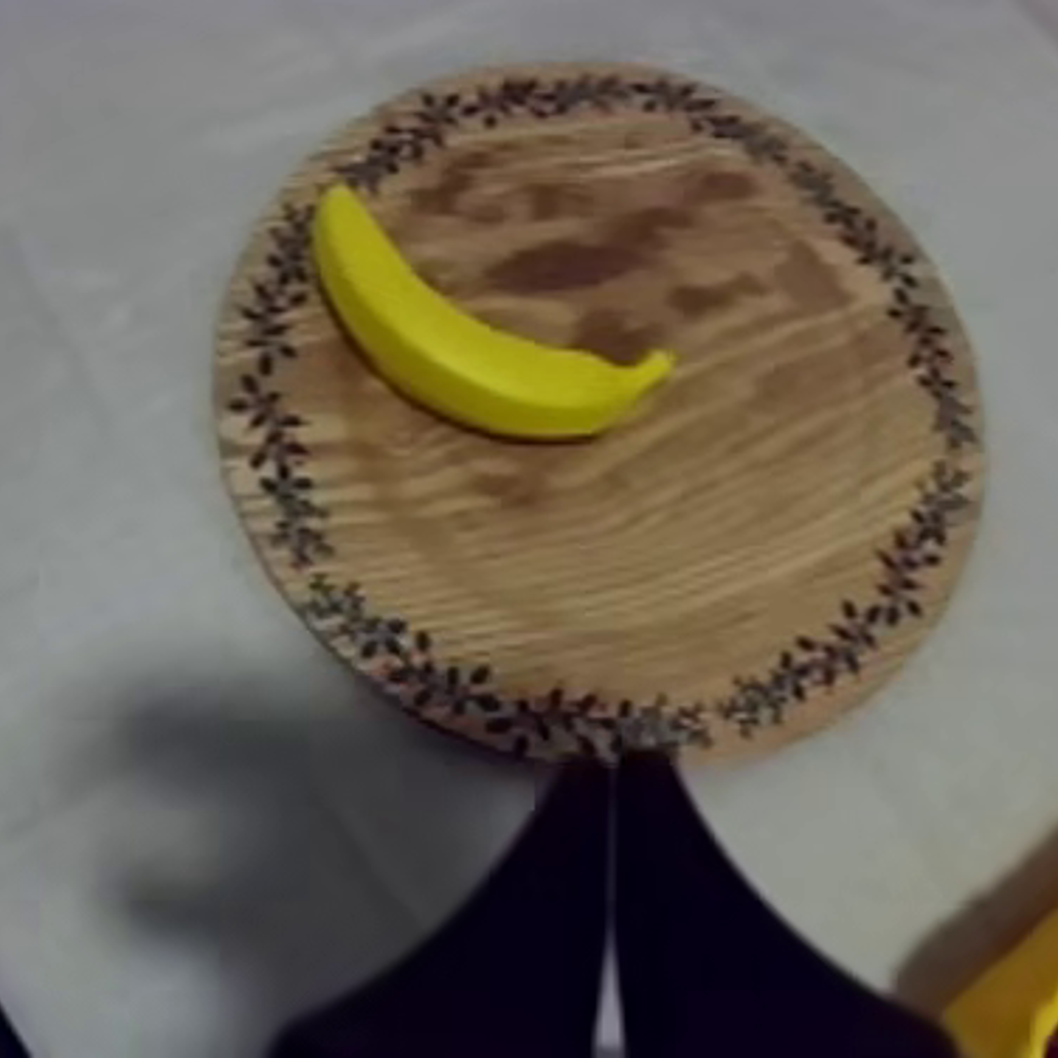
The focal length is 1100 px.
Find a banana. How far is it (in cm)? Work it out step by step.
Location: (516, 386)
Edges: (316, 260), (621, 418)
Span in pixels = √((621 - 316)² + (418 - 260)²) = 343 px
Real span ≈ 12.5 cm
Depth = focal length × real span / span in pixels = 1100 × 12.5 / 343 = 40.1 cm
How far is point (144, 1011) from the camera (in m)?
0.30
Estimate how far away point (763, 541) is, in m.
0.41
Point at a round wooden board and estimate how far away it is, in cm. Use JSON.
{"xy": [659, 586], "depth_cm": 39.2}
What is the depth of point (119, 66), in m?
0.41
